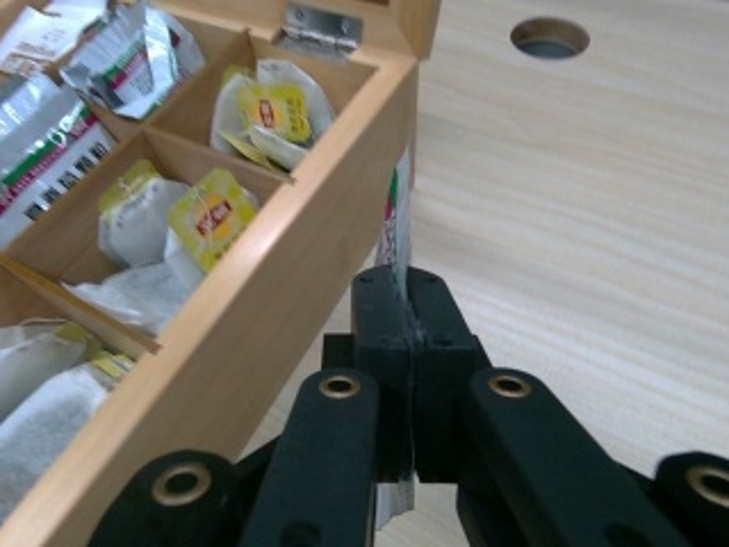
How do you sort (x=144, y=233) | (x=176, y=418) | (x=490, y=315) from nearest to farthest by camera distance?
(x=176, y=418)
(x=144, y=233)
(x=490, y=315)

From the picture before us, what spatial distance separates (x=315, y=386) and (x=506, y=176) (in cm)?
21.9

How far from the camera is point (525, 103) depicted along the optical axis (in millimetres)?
295

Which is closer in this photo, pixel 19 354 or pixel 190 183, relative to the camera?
pixel 19 354

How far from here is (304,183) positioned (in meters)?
0.166

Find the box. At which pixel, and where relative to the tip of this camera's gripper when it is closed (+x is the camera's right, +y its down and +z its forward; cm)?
(301, 267), offset (-2.8, -0.8, 6.6)

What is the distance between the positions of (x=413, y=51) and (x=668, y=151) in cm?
15.8

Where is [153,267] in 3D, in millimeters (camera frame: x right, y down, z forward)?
(-84, -2, 195)

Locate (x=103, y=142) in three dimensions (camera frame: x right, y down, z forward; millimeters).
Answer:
(-107, -54, 199)

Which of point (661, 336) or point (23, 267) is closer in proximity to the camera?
point (23, 267)

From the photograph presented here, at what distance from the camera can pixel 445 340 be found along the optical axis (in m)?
0.081

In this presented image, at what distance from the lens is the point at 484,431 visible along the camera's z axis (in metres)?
0.066

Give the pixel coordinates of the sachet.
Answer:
(399, 215)

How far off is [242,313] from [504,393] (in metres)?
0.101

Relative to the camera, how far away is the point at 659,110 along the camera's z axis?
0.936 feet

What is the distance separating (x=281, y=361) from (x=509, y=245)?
122 mm

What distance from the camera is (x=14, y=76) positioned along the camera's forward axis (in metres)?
0.203

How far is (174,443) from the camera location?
0.145 m

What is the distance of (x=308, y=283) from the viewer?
0.620 feet
